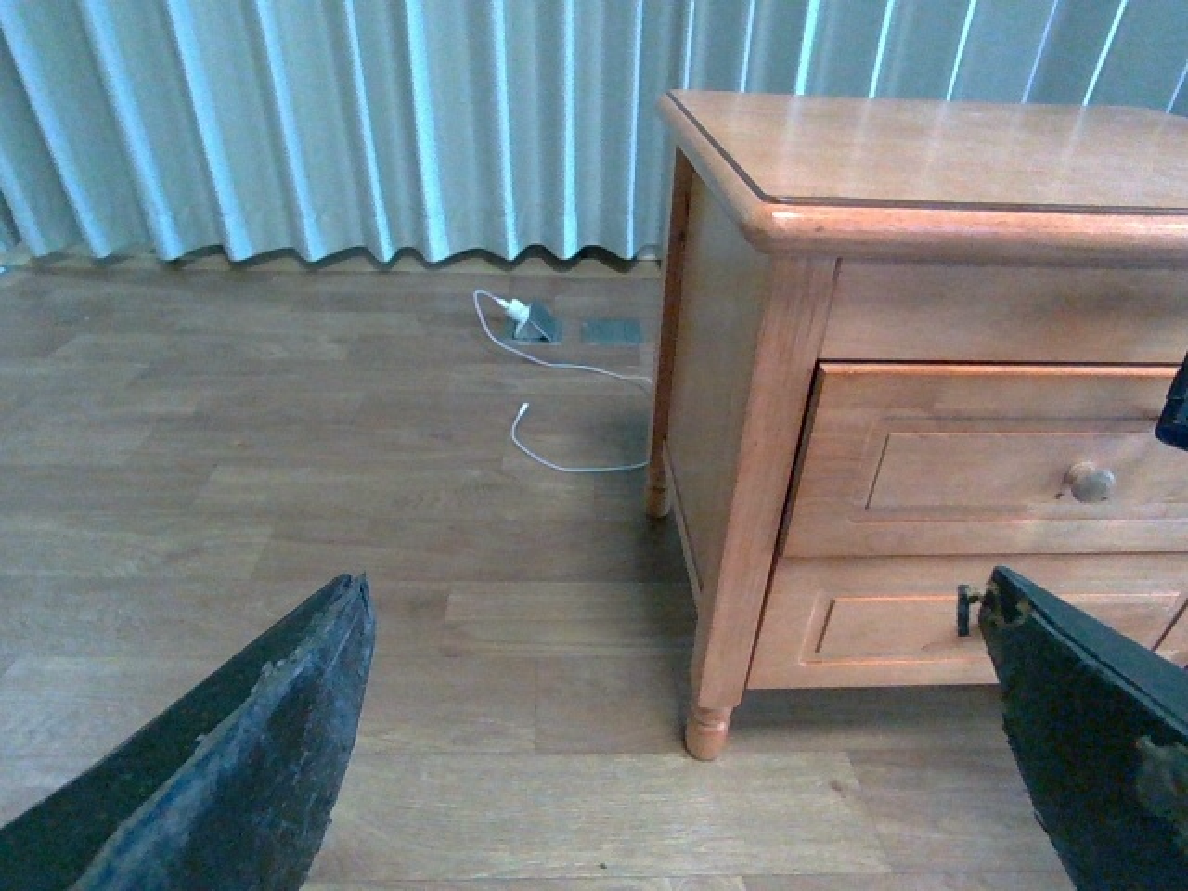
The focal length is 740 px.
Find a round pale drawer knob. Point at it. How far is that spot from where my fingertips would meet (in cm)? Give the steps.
Where the fingertips would meet: at (658, 612), depth ≈ 10.2 cm
Round pale drawer knob: at (1090, 483), depth ≈ 48.4 cm
Ahead = object depth - fingertip depth = 48.4 - 10.2 = 38.2 cm
Right of the fingertips ≈ 31.9 cm
Down from the fingertips ≈ -0.4 cm
Total distance = √(ahead² + right² + down²) = √(38.2² + 31.9² + (-0.4)²) = 49.8 cm
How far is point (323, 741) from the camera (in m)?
0.089
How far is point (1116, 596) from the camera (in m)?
0.556
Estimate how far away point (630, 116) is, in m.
1.546
